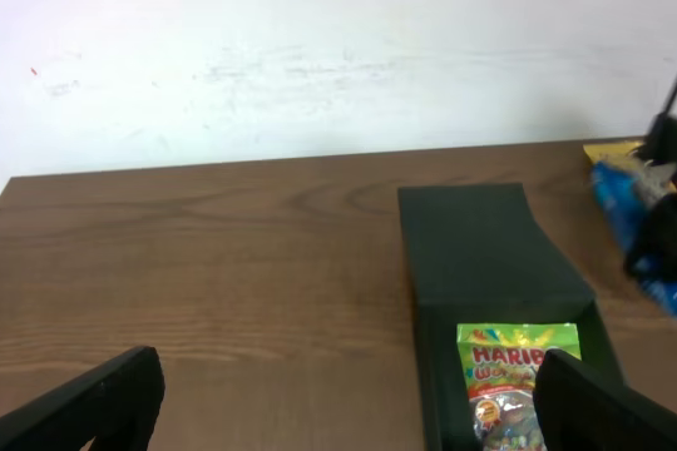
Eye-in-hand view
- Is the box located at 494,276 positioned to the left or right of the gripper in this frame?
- Right, judging by the image.
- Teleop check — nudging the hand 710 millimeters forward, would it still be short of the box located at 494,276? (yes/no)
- no
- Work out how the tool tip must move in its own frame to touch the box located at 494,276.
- You'd move 183 millimeters right, 202 millimeters down and 349 millimeters forward.
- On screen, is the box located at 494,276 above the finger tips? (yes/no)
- Yes.
